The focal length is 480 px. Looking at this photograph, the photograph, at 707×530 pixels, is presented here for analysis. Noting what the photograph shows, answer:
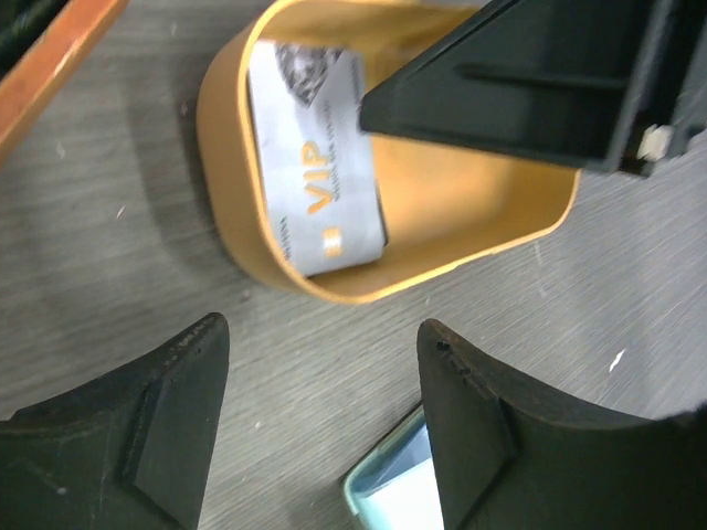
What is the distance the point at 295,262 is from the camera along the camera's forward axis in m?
0.177

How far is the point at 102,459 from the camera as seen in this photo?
6.3cm

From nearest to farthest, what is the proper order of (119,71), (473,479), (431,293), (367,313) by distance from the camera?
(473,479) → (119,71) → (367,313) → (431,293)

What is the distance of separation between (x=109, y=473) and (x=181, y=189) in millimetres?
116

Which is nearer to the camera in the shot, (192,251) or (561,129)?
(561,129)

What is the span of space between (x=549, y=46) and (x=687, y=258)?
1.421 ft

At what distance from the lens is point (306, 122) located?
179 millimetres

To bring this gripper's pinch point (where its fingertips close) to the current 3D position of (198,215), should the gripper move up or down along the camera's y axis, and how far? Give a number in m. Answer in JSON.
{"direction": "up", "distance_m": 0.036}

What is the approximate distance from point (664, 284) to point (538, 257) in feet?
0.700

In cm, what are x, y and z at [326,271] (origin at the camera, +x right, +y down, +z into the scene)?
(-1.1, 0.2, 18.7)

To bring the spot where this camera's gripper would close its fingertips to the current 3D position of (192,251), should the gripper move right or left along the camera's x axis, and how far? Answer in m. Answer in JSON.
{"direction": "left", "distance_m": 0.047}

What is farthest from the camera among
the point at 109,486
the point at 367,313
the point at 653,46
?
the point at 367,313

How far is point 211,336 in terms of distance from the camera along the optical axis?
0.402ft

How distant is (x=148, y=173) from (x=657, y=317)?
17.68 inches

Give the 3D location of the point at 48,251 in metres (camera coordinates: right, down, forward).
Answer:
(-0.092, -0.004, 0.138)

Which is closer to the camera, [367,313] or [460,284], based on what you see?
[367,313]

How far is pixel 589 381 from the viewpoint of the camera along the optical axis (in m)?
0.362

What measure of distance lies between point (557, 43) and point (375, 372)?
5.93 inches

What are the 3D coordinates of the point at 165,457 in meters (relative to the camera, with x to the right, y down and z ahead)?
(-0.036, 0.036, 0.088)

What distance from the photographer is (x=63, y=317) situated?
14.2 centimetres

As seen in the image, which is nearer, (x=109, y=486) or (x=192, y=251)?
(x=109, y=486)

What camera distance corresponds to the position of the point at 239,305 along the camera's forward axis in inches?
7.07

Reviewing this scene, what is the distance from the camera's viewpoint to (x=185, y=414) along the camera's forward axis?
100 mm

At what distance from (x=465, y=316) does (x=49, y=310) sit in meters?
0.199

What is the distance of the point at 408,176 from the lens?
227 mm

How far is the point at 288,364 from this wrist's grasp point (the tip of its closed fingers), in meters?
0.053

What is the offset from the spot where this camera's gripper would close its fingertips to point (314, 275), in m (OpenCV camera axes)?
(-0.005, -0.015, 0.038)
